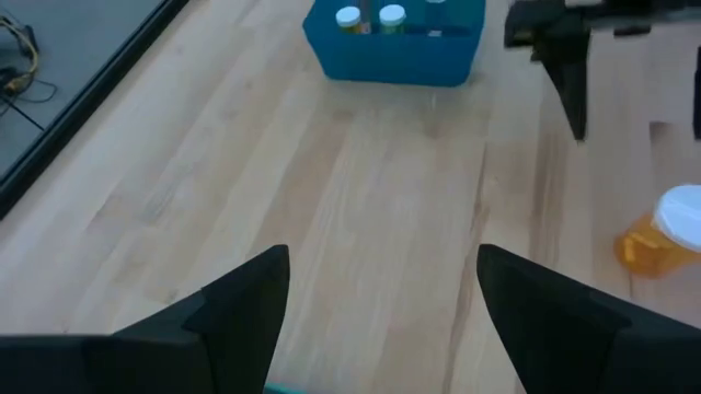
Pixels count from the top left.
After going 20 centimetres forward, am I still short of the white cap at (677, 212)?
No
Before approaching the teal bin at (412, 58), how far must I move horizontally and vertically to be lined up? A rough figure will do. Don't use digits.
Right by five centimetres, up by seven centimetres
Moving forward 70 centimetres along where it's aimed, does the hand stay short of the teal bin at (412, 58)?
No
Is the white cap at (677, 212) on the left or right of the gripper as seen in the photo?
Right
